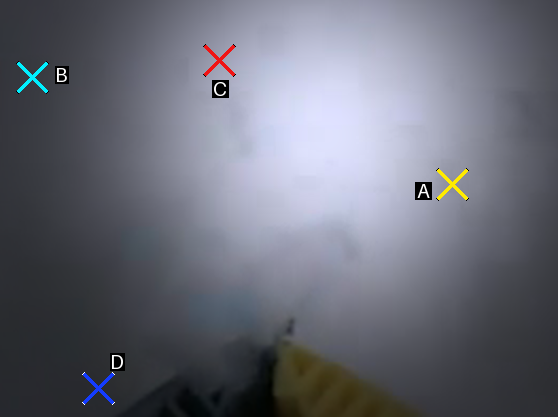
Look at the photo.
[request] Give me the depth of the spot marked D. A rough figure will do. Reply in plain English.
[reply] Around 157mm.
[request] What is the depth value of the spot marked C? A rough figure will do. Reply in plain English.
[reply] The camera is 172mm from the spot marked C.
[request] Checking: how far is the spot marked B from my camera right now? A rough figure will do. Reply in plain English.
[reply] 170mm.
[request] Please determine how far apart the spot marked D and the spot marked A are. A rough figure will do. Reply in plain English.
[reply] My estimate is 69mm.
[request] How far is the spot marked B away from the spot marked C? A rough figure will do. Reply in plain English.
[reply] About 33mm apart.
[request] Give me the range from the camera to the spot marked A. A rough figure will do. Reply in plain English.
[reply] I'd estimate 167mm.
